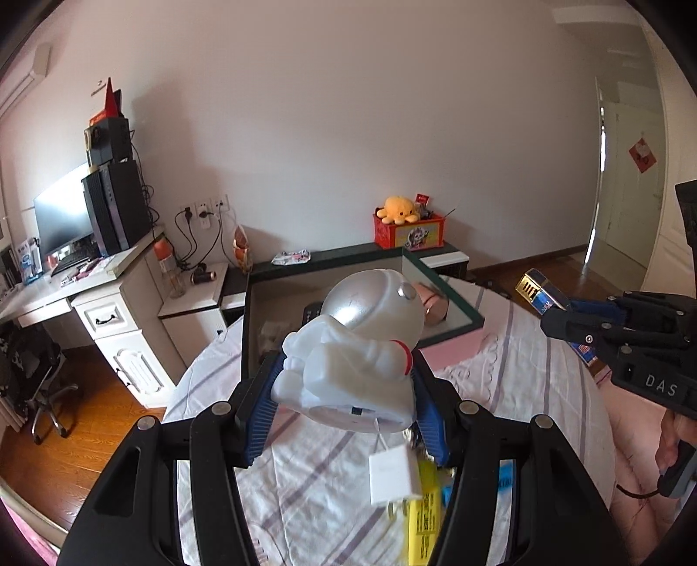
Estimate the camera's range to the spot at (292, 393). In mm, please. 87
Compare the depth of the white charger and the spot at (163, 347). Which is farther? spot at (163, 347)
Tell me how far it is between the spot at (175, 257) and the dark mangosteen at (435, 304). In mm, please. no dark mangosteen visible
